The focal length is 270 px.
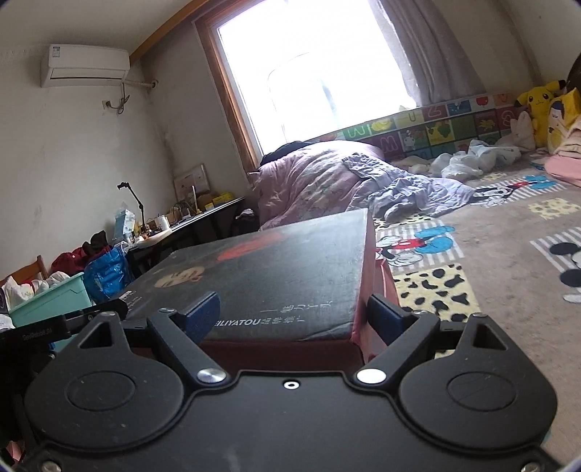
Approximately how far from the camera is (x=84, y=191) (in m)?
1.412

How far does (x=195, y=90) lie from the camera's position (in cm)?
188.7

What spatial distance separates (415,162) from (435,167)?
180mm

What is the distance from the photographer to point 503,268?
0.369 m

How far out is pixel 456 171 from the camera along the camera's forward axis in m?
1.035

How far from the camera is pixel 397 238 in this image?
70.9 centimetres

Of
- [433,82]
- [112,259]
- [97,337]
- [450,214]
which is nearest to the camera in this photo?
[97,337]

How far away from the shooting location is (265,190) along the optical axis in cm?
140.7

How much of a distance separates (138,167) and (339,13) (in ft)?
6.202

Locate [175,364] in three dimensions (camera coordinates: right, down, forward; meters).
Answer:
(-0.031, 0.034, 0.061)

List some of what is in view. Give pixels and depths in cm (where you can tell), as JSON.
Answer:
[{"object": "cluttered desk", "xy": [189, 222], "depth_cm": 152.0}, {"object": "teal bin", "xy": [55, 298]}]

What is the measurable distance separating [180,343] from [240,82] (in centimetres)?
212.8

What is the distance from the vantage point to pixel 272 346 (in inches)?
4.15

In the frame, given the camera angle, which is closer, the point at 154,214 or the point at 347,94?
the point at 347,94

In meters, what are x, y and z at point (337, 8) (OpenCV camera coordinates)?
(0.304, -1.531, 1.332)

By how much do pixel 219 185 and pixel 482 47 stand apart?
2.195 m

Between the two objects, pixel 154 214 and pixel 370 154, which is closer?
pixel 370 154

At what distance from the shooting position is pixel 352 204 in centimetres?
111.0
